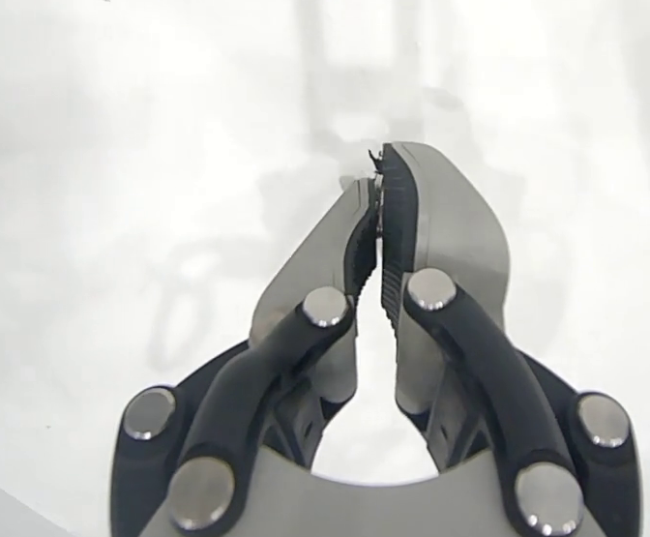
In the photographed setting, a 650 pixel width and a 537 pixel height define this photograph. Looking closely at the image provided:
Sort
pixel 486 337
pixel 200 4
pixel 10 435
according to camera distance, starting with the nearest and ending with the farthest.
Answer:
pixel 486 337, pixel 200 4, pixel 10 435

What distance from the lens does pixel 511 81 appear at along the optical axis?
0.396ft

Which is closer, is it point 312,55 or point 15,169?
point 312,55

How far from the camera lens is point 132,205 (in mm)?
160

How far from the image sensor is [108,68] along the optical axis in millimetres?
131

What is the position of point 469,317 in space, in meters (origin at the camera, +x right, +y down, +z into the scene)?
(0.023, 0.009, 0.077)

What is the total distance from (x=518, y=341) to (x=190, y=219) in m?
0.132

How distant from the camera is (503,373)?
0.226 feet

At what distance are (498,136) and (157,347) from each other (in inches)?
6.06

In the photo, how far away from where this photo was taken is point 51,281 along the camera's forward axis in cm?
18.4

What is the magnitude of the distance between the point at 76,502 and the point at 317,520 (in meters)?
0.272

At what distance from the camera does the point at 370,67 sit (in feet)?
0.404

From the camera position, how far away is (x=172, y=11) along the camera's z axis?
119 millimetres

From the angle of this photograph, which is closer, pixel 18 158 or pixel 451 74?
pixel 451 74

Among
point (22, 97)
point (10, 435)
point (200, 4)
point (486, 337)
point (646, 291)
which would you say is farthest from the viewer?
point (10, 435)

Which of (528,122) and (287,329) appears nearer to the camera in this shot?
(287,329)

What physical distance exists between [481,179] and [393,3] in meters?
0.061

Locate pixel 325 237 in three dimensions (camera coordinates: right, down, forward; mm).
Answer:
(-1, -7, 105)

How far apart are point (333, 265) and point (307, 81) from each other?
6.0 cm

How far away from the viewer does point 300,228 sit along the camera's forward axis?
160mm

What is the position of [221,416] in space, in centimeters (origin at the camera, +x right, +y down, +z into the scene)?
(-1.5, 2.0, 7.1)

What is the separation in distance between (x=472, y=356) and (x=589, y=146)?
9.6cm

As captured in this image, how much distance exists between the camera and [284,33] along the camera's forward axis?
120 millimetres
